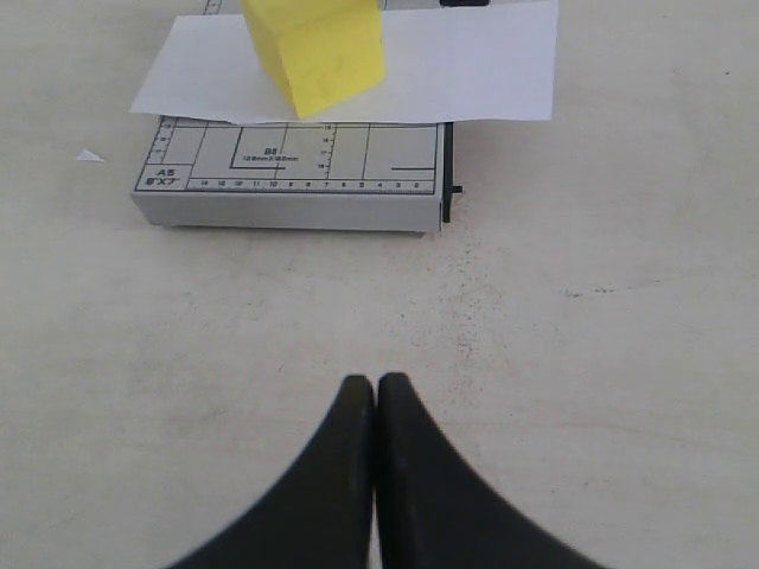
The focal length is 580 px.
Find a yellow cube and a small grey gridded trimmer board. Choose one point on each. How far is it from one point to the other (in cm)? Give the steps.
Yellow cube: pixel (320, 50), depth ≈ 32.2 cm
Small grey gridded trimmer board: pixel (359, 177), depth ≈ 32.5 cm
Difference in the image plane ≈ 7.2 cm
Depth difference = 32.5 − 32.2 = 0.3 cm
Straight-line distance = √(difference in the image plane² + depth difference²) = √(7.2² + 0.3²) = 7.2 cm
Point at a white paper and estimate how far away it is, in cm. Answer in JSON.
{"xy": [463, 64], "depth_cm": 36.2}
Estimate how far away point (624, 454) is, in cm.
26.9
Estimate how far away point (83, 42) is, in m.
0.482
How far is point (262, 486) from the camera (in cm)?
27.8
